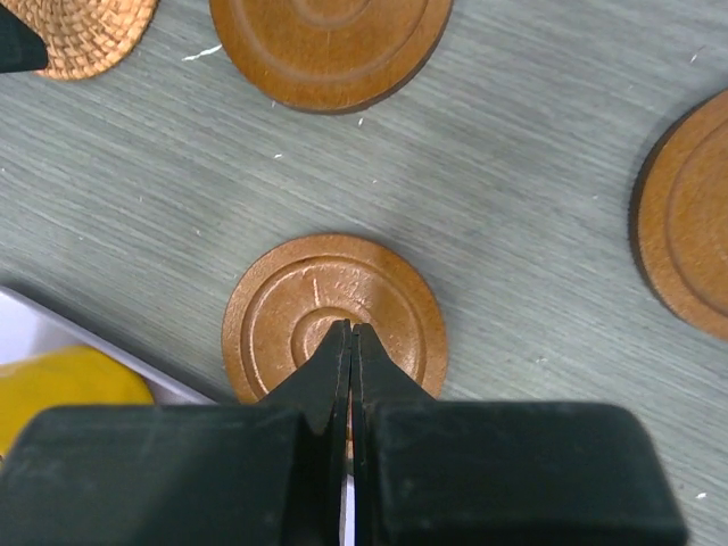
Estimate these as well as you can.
Find the depth of the tray located at (x=290, y=298).
Options: 0.213 m | 0.147 m | 0.101 m
0.213 m

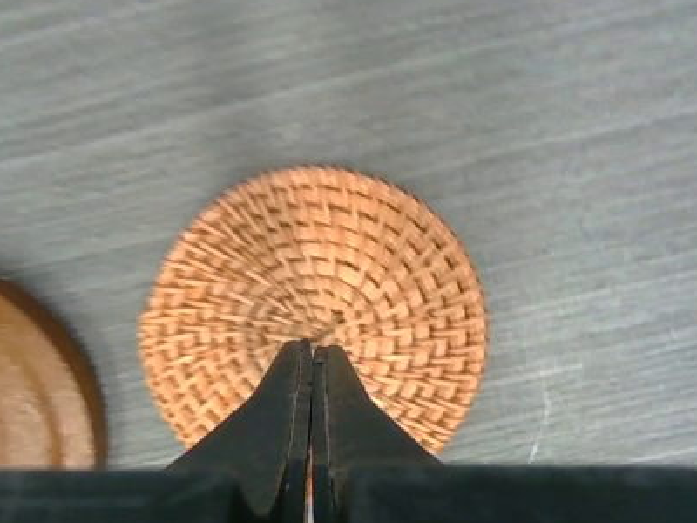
Find the depth of the spot at (x=598, y=135).
Options: 0.470 m | 0.302 m | 0.194 m | 0.124 m
0.194 m

